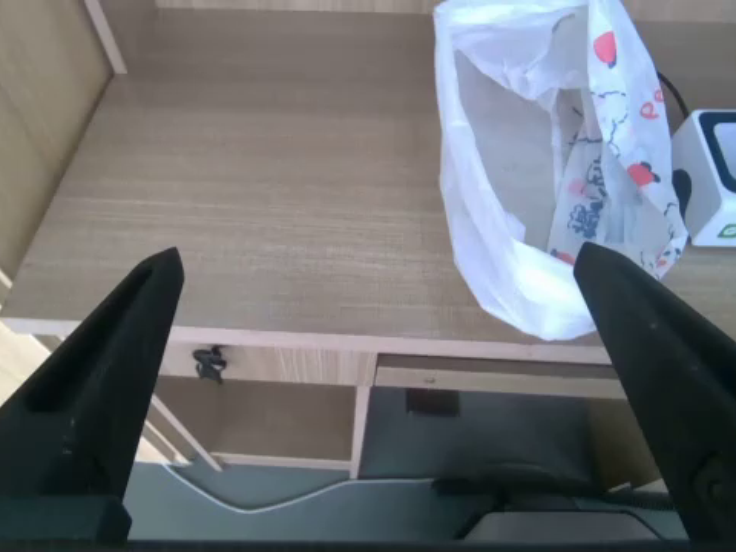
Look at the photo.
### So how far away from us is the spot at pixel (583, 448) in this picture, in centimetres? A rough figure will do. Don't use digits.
One hundred nine centimetres

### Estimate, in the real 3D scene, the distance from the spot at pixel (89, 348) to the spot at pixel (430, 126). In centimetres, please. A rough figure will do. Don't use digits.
Fifty-one centimetres

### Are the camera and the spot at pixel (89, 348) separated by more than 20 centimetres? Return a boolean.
False

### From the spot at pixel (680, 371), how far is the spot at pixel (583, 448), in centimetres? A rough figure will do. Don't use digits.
One hundred thirteen centimetres

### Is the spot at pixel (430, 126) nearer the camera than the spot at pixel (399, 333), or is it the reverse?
The spot at pixel (399, 333)

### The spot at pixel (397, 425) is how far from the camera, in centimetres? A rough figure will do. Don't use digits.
One hundred eight centimetres

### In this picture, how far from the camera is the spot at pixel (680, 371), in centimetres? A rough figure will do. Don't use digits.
Nine centimetres

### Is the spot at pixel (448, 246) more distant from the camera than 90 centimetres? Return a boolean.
False

